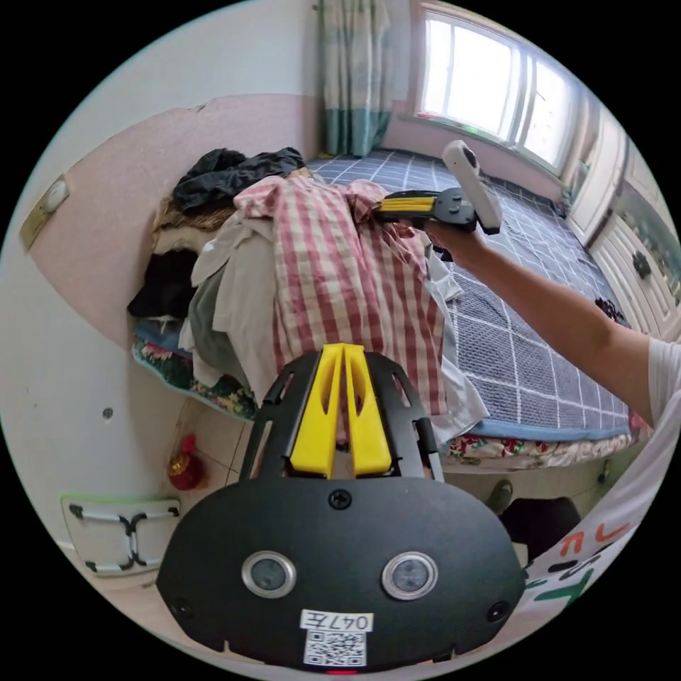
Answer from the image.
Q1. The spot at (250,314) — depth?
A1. Maybe 22.6 centimetres.

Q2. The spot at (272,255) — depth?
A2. Maybe 21.8 centimetres.

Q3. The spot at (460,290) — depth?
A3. Maybe 45.8 centimetres.

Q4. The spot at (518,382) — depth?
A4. Maybe 36.2 centimetres.

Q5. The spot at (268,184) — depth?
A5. Maybe 26.6 centimetres.

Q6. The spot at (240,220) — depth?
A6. Maybe 23.2 centimetres.

